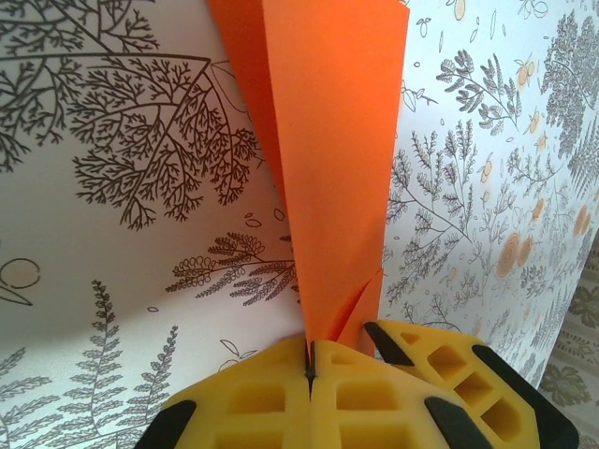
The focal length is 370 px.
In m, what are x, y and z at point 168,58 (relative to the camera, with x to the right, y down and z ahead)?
(-0.033, -0.041, 0.088)

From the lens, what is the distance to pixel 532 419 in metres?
0.114

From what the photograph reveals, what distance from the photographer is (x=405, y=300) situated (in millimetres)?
202

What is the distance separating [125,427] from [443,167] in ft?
0.575

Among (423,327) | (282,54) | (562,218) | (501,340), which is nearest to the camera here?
(282,54)

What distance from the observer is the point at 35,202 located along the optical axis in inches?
3.11

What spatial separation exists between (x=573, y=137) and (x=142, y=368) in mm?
383

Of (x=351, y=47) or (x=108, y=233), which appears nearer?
(x=108, y=233)

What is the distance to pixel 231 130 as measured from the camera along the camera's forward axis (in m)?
0.105

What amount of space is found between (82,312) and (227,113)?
0.213ft

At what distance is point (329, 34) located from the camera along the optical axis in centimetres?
11.1

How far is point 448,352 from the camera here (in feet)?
0.438

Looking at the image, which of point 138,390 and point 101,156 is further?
point 138,390

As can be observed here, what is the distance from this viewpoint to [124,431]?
0.109 m

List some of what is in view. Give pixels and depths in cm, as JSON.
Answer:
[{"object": "paper", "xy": [328, 140], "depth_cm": 12.1}]

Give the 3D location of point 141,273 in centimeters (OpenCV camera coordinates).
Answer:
(-4.4, 1.3, 9.9)

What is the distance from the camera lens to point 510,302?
1.102 ft

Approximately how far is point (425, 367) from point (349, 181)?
7.0 centimetres
